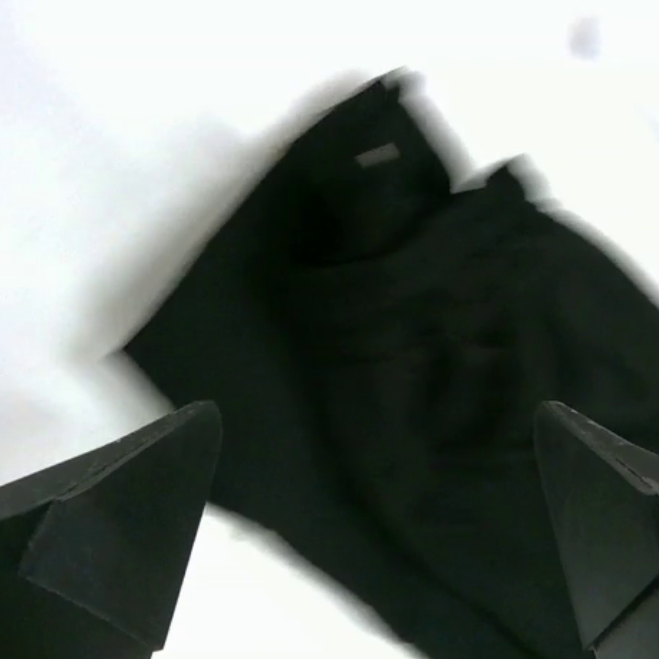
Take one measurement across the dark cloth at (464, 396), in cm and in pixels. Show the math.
True span: about 20.4 cm
Endpoints: (308, 559), (602, 253)
Apparent span = sqrt((602 - 308)^2 + (559 - 253)^2) = 424 px
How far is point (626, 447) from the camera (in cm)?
10.8
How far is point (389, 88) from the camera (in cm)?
25.2
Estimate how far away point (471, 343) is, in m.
0.250
